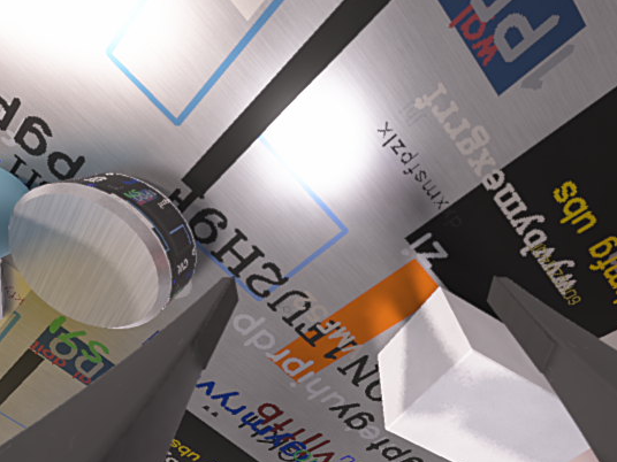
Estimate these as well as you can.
[request] Judging by depth only, is the can located at (103, 248) nearer to the viewer than the box located at (474, 395)? Reply YES or NO.
[reply] NO
[request] what depth is the spot at pixel (561, 201) at
[reply] approximately 0.142 metres
[request] Depth reading at the spot at pixel (153, 181)?
[reply] approximately 0.172 metres
